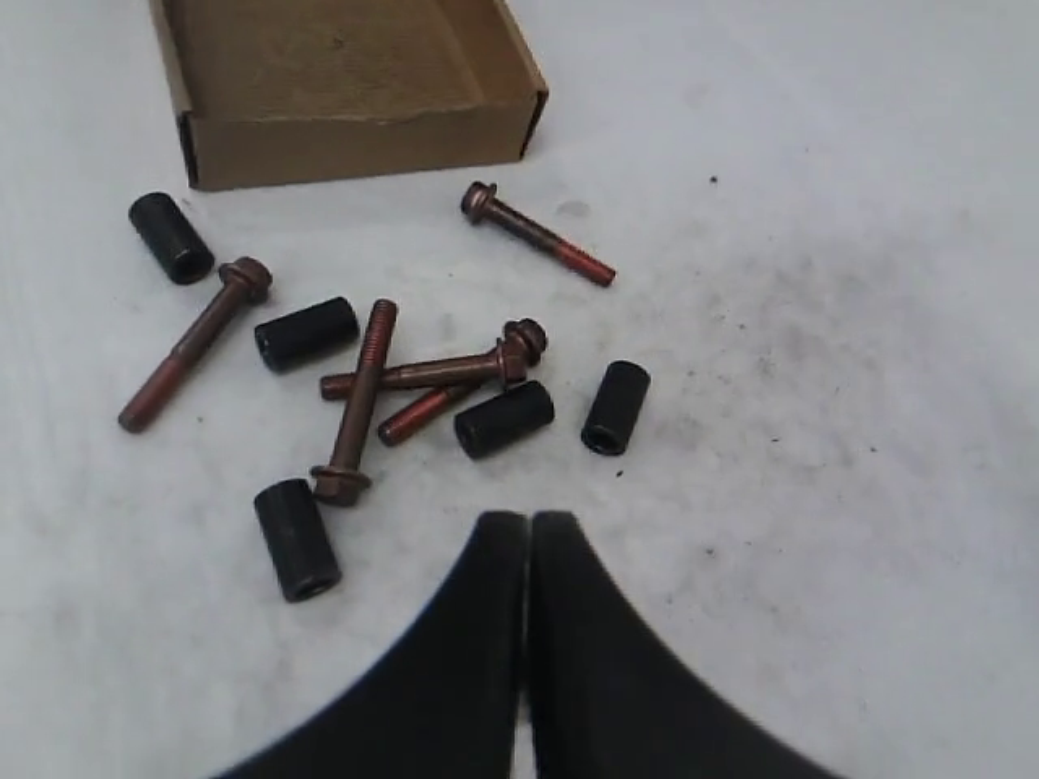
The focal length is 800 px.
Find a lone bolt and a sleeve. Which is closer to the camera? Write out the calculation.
Lone bolt: pixel (536, 232), depth ≈ 34.3 cm
Sleeve: pixel (294, 539), depth ≈ 24.3 cm
Compare the depths: 24.3 < 34.3
Closer to the camera: sleeve
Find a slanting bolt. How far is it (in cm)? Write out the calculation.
Position in the image: (194, 343)
Opposite edges: (118, 419), (260, 263)
Apparent size = √((260 − 118)² + (419 − 263)²) = 211 px
Physical size ≈ 7.3 cm
Depth = focal length × physical size / apparent size = 800 × 7.3 / 211 = 27.7 cm
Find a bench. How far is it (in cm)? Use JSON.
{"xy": [844, 323], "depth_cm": 36.1}
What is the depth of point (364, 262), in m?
0.33
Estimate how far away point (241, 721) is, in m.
0.23
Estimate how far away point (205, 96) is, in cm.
35.9
